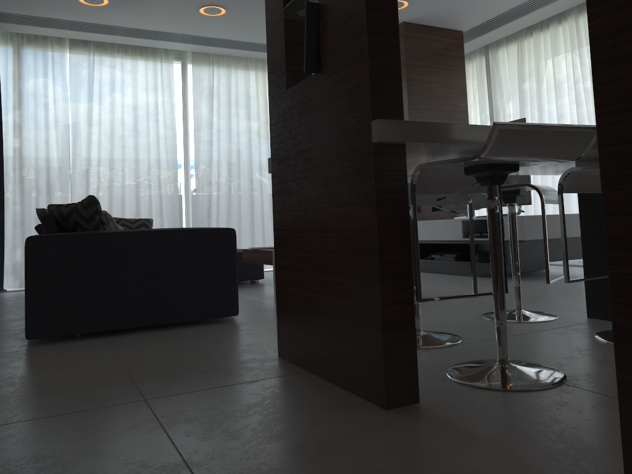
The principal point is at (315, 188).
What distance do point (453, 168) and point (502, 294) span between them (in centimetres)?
44

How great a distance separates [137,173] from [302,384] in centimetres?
471

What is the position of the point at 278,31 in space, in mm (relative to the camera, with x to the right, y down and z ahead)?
(-142, -586, 2040)

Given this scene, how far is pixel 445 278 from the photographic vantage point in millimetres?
4644

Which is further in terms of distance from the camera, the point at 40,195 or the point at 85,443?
the point at 40,195

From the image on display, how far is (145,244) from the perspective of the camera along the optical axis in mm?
2716

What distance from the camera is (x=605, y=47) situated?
86 centimetres

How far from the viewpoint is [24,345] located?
250 cm

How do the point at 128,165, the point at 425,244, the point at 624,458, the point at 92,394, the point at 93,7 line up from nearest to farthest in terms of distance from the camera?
the point at 624,458
the point at 92,394
the point at 93,7
the point at 425,244
the point at 128,165

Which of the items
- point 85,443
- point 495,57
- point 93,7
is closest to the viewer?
point 85,443

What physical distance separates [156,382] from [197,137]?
4.71 meters

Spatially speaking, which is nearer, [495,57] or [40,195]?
[40,195]

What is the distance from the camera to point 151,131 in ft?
20.0

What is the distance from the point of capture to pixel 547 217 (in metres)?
4.27

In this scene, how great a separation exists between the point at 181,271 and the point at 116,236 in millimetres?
366

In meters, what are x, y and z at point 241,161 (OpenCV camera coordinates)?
(-0.89, -0.32, 6.47)

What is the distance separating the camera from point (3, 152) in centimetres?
535

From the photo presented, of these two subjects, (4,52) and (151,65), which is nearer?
(4,52)

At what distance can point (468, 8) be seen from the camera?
17.5 ft

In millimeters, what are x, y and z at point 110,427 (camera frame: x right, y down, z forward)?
(-518, 603, 1375)

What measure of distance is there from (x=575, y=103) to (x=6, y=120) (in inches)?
225

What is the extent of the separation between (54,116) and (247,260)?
2969 mm

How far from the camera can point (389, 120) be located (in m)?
1.46
